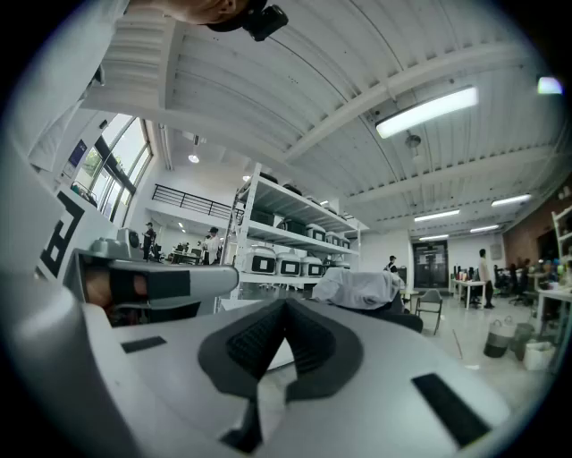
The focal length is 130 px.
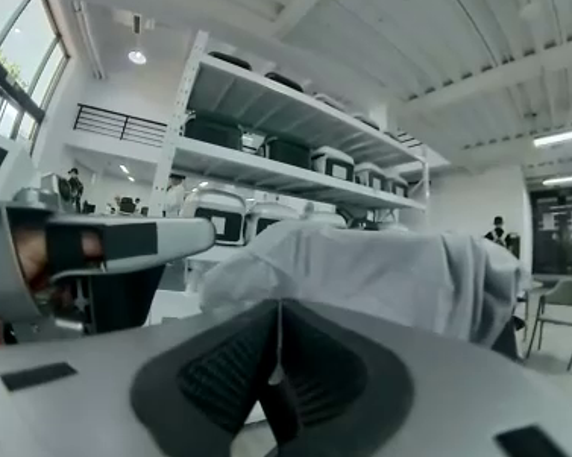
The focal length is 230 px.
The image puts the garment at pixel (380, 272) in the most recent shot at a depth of 0.2 m.
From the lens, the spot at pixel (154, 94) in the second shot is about 5.3 m away.
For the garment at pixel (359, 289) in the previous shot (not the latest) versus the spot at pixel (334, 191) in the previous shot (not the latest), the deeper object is the spot at pixel (334, 191) in the previous shot (not the latest).
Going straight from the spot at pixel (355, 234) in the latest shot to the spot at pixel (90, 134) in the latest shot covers 7.5 m.
